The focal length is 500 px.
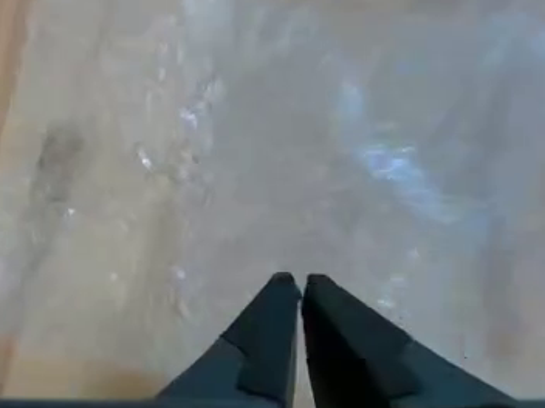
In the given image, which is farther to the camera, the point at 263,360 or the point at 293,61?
the point at 293,61

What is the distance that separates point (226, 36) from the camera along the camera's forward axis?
0.521 feet

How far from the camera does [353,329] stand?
3.04 inches

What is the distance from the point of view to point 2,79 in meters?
0.162

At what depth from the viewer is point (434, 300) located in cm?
17.3

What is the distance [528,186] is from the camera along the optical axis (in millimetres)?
165

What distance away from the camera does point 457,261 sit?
171 mm

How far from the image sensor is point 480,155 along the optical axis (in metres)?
0.164

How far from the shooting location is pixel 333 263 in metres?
0.172

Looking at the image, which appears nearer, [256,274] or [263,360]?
[263,360]

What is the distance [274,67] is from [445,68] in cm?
5.4

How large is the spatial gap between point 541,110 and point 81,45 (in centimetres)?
14.8

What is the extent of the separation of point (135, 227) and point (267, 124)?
57 mm

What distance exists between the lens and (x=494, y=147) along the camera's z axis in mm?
163

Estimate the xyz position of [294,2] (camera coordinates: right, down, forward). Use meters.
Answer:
(0.007, -0.062, 0.157)

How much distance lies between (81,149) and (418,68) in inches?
4.43

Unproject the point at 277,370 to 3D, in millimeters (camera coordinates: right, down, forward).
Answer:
(1, 21, 64)

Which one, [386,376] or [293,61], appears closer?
[386,376]

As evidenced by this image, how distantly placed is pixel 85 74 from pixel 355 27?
0.285ft

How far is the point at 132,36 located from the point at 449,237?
0.123 m

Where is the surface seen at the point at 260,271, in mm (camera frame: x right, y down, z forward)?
(-4, 23, 173)
